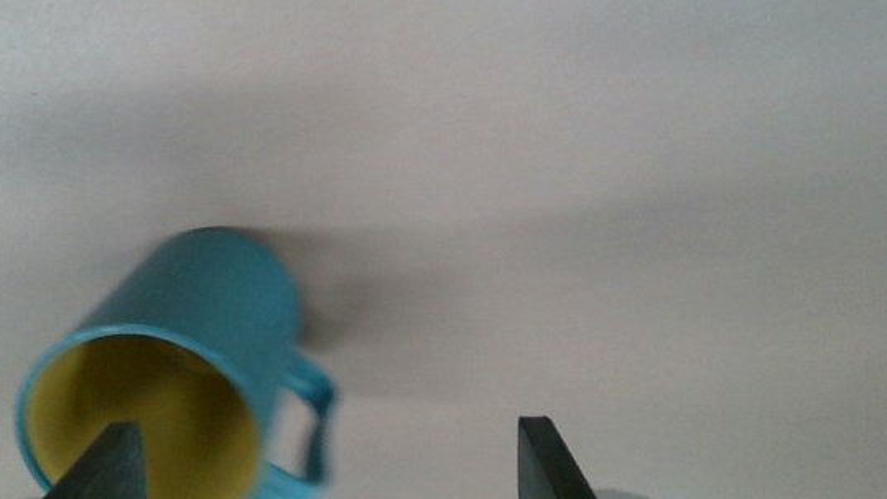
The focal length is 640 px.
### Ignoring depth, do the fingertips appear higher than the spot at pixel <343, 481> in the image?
yes

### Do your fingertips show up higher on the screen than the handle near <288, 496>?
yes

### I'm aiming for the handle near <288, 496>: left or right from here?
left

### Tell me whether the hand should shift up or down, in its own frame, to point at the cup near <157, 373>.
down

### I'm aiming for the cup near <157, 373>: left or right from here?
left

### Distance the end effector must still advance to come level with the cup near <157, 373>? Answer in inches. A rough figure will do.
approximately 4 inches

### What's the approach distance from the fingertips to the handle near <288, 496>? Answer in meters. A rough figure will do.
approximately 0.07 meters

